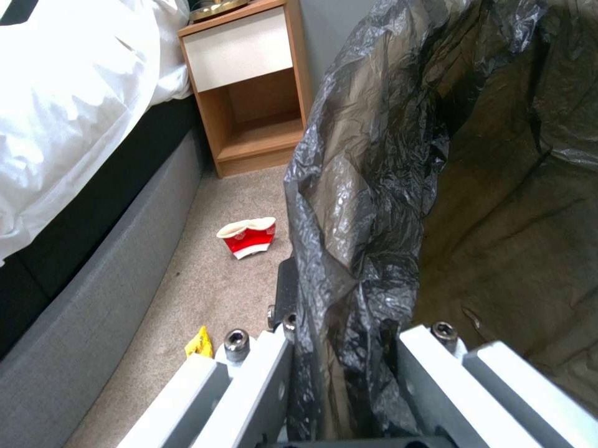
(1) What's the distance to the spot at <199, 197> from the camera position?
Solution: approx. 1075 mm
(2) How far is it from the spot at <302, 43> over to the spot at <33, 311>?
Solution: approx. 1008 mm
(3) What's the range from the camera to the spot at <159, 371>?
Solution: approx. 634 mm
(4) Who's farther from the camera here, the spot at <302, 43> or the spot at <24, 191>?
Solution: the spot at <302, 43>
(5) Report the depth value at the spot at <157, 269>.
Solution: approx. 780 mm
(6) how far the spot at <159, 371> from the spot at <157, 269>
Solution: approx. 218 mm
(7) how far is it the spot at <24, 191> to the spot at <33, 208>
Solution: approx. 28 mm
